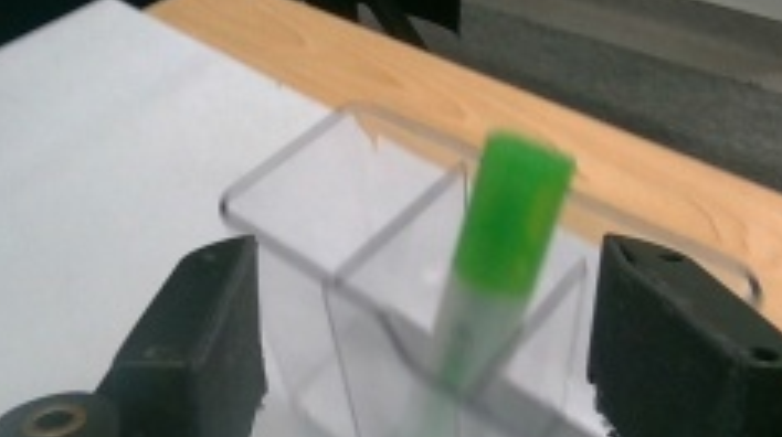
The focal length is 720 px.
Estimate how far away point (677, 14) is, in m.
1.602
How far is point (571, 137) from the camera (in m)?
0.395
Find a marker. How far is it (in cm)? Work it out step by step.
Position in the image: (492, 283)
Opposite edges: (438, 308), (513, 333)
Apparent size = √((513 - 438)² + (333 - 308)²) = 79 px
True size ≈ 2.2 cm
Depth = focal length · true size / apparent size = 720 · 2.2 / 79 = 20.1 cm
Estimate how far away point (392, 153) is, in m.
0.224
